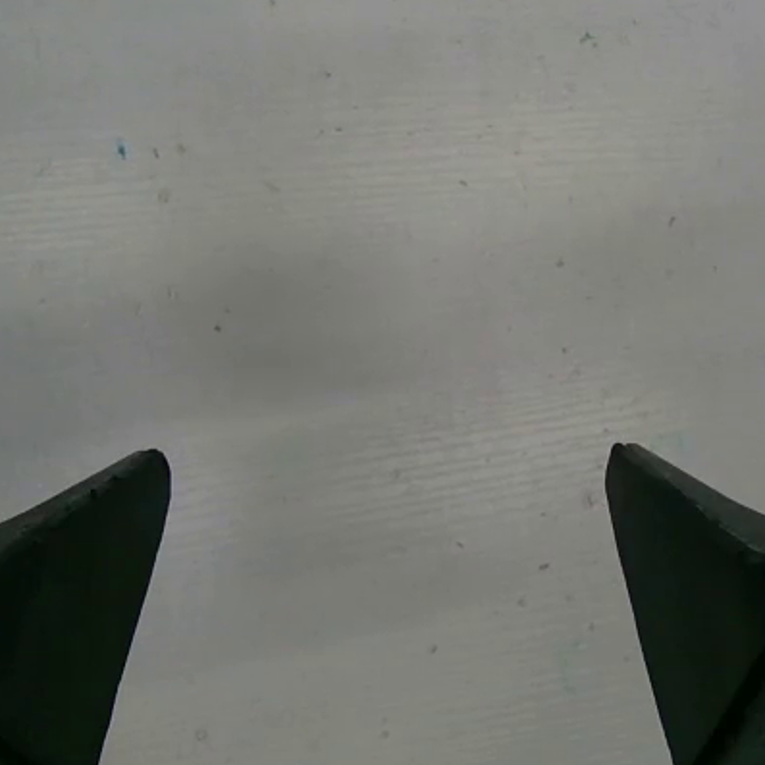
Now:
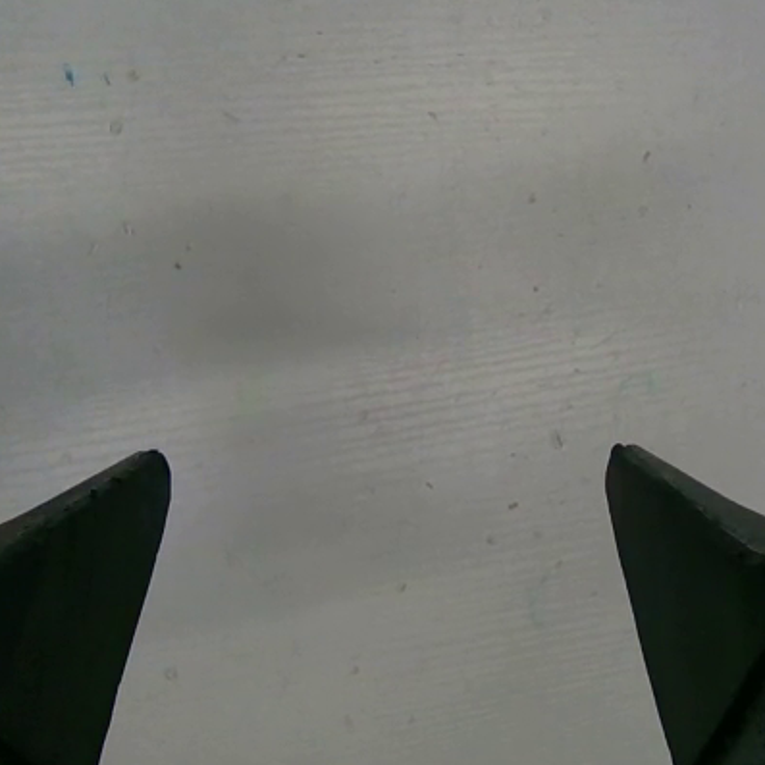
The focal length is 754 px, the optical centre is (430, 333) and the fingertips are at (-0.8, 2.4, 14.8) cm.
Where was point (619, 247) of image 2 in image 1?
[646, 309]
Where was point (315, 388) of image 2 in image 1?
[347, 446]
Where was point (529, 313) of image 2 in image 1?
[558, 374]
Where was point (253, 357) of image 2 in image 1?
[287, 415]
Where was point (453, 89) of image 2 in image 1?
[483, 159]
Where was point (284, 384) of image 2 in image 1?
[317, 442]
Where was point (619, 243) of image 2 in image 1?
[646, 305]
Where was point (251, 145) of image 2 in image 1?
[290, 213]
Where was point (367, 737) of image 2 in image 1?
out of view
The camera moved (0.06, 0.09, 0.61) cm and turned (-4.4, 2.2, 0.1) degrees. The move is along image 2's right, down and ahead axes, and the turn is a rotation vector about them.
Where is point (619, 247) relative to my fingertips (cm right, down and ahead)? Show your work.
In image 1: (646, 309)
Lens distortion: small
Corrected for the turn = (646, 309) rotated by (4.4, -2.2, -0.1) degrees = (616, 251)
Disparity in y = 251 − 247 = 4 px, too small to triangulate
Depth by eye ≈ 26.6 cm
Right of the camera = (x − centre x) × depth ÷ focal length = (619 − 430) × 26.6 ÷ 754 = 6.7 cm
Down from the camera = (y − centre y) × depth ÷ focal length = (247 − 333) × 26.6 ÷ 754 = -3.0 cm
From the fingertips = (right, down, depth) − fingertips = (6.7, -3.0, 26.6) − (-0.8, 2.4, 14.8) = (7.5, -5.4, 11.8) cm
Would closing now pinch that exact spot? no
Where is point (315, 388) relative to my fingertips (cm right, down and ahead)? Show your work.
In image 1: (347, 446)
Lens distortion: small
Corrected for the turn = (347, 446) rotated by (4.4, -2.2, -0.1) degrees = (319, 388)
Disparity in x = 319 − 315 = 4 px, too small to triangulate
Depth by eye ≈ 25.4 cm
Right of the camera = (x − centre x) × depth ÷ focal length = (315 − 430) × 25.4 ÷ 754 = -3.9 cm
Down from the camera = (y − centre y) × depth ÷ focal length = (388 − 333) × 25.4 ÷ 754 = 1.9 cm
From the fingertips = (right, down, depth) − fingertips = (-3.9, 1.9, 25.4) − (-0.8, 2.4, 14.8) = (-3.1, -0.5, 10.6) cm
Would closing now pinch that exact spot? no
